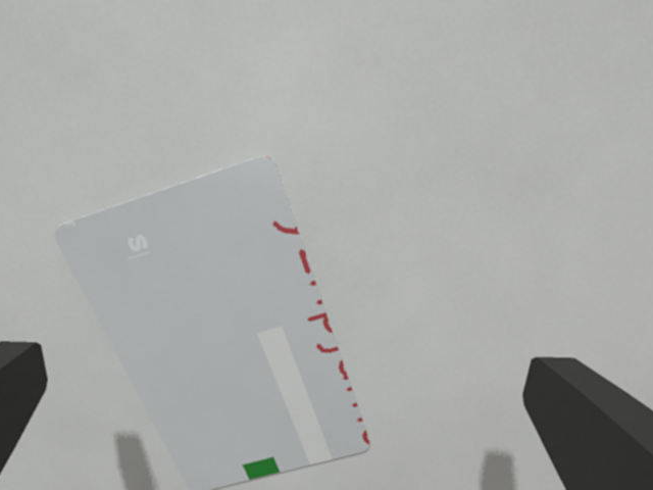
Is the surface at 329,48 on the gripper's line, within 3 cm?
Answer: no
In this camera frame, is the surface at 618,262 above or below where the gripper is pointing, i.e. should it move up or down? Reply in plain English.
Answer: In the wrist camera frame, the gripper points at the surface at 618,262 by going up.
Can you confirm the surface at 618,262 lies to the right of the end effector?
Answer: yes
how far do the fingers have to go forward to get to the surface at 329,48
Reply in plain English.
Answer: Along where the gripper points, the separation between its tips and the surface at 329,48 is 2.8 cm.
